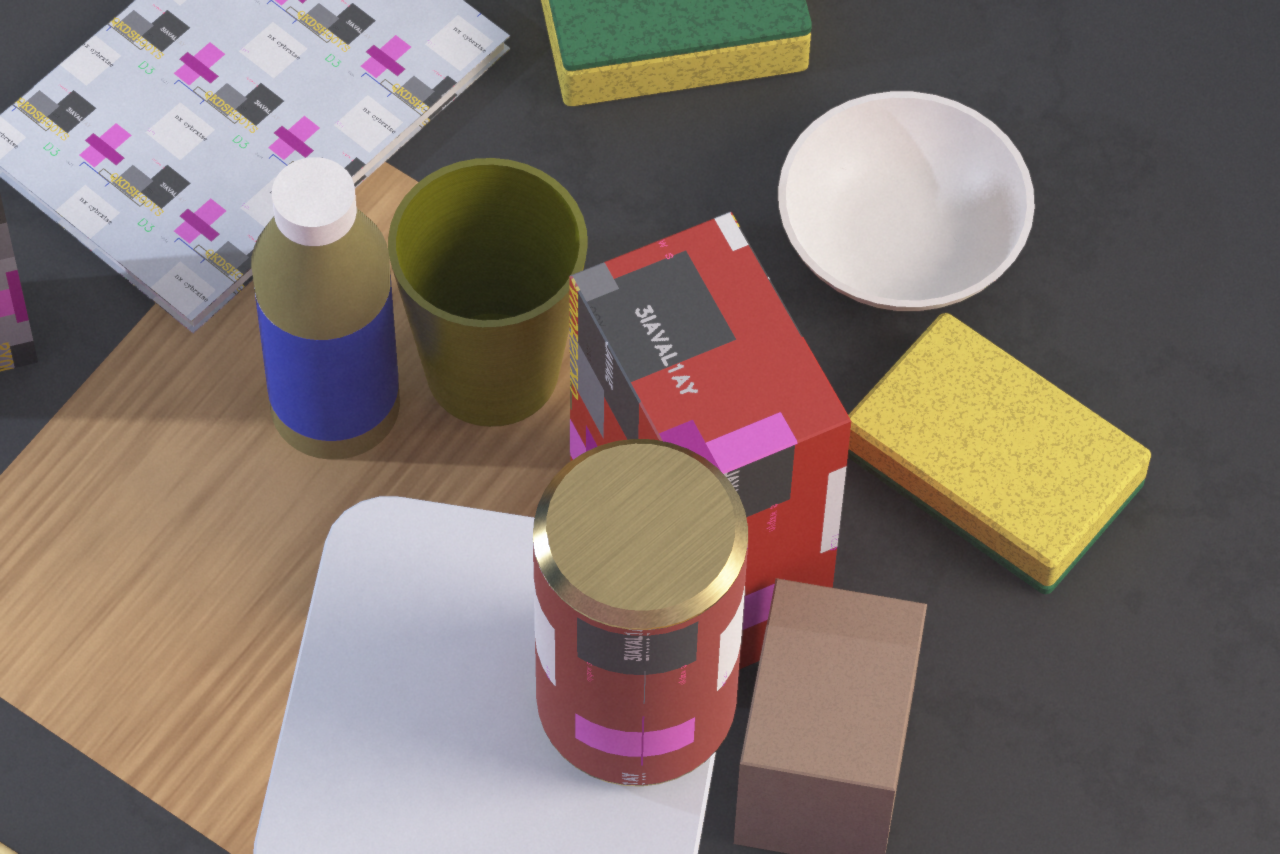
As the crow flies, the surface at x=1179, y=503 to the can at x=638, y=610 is 0.42 m.
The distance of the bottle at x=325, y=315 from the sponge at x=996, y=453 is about 0.27 m.
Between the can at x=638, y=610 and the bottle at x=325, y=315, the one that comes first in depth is the can.
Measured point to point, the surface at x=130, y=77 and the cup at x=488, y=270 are 0.18 m apart.
